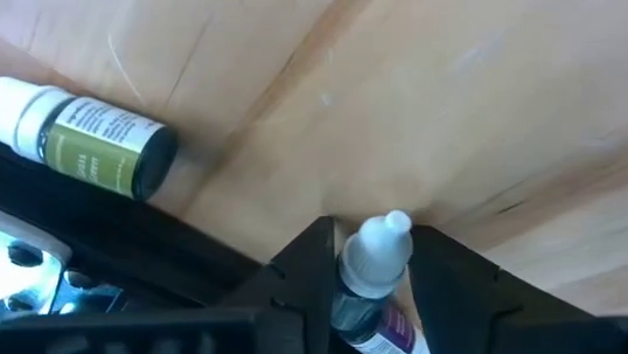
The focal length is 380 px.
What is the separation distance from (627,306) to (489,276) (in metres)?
0.07

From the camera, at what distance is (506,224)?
3.68 inches

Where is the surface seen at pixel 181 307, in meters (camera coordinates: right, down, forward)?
(-0.040, 0.040, 0.119)

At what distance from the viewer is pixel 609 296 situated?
103 mm

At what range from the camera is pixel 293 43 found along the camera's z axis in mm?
74

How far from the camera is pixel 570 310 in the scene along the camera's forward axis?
0.06 m

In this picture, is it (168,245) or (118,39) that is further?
(168,245)

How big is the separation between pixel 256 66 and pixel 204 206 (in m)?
0.05

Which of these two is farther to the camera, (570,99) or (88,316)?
(570,99)

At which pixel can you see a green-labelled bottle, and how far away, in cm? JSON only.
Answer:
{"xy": [81, 137], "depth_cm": 8.7}

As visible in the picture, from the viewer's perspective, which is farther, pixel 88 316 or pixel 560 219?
pixel 560 219

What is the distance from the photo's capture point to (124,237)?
0.12m

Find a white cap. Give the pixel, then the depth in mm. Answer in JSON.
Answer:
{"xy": [375, 256], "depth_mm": 97}

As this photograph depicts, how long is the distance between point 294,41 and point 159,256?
0.08 m

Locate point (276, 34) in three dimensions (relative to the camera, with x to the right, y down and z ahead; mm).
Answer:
(-7, -28, 74)

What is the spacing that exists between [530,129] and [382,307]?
0.224ft

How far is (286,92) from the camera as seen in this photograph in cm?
8.2

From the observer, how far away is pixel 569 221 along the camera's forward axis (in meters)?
0.09

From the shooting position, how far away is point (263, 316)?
0.04 metres
